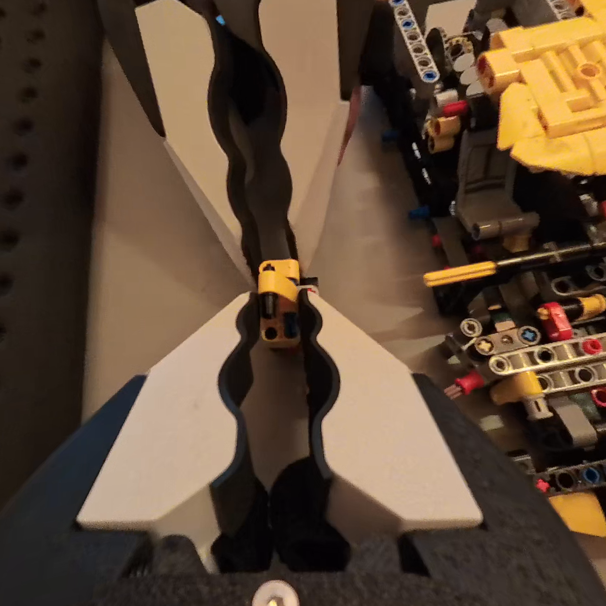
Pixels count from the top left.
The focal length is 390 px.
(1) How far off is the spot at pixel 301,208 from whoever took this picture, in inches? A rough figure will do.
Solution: ~6 in
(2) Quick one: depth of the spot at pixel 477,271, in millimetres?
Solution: ~139 mm
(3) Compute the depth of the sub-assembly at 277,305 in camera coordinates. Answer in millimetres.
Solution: ~141 mm
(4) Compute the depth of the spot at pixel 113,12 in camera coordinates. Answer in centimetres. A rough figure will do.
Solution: ~14 cm
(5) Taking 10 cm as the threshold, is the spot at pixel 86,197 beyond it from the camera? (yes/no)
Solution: Yes
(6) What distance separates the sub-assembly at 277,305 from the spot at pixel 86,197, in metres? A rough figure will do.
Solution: ~0.12 m
